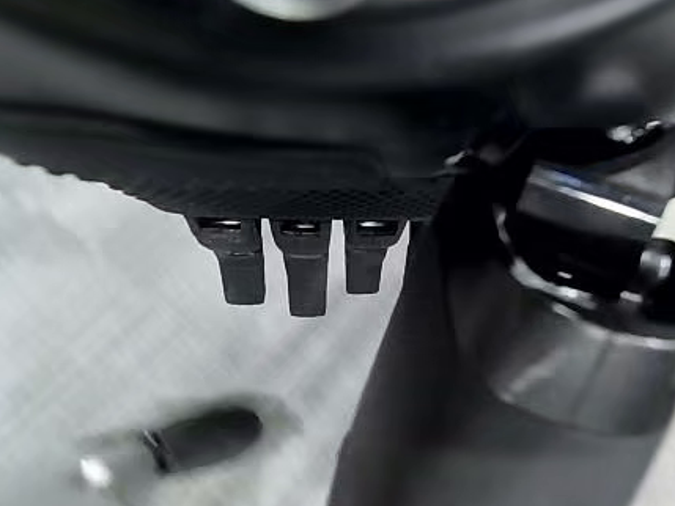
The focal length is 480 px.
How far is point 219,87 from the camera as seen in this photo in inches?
2.25

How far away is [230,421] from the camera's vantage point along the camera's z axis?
23.55 inches

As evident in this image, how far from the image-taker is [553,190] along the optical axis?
60mm

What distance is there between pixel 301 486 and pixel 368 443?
1.962 feet

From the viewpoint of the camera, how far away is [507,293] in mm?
58

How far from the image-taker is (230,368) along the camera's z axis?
0.610 meters

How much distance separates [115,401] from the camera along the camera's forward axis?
0.577 m

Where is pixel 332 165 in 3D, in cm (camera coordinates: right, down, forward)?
(-0.1, -1.2, 6.7)

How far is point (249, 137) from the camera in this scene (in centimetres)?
6.3

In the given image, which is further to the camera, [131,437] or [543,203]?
[131,437]

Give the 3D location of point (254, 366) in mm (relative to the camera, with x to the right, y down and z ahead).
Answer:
(-106, 147, 617)

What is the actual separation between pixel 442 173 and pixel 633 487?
4.9cm

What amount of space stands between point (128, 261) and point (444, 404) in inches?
23.78

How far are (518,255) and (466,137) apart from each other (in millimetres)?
17

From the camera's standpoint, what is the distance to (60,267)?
58.9 cm

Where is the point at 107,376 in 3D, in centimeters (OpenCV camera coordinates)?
(-26.8, 14.6, 58.0)

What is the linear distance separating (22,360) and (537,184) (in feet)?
2.127

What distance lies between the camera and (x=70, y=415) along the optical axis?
56.6cm

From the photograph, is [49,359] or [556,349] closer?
[556,349]

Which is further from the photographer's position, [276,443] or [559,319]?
[276,443]

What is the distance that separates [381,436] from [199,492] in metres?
0.593
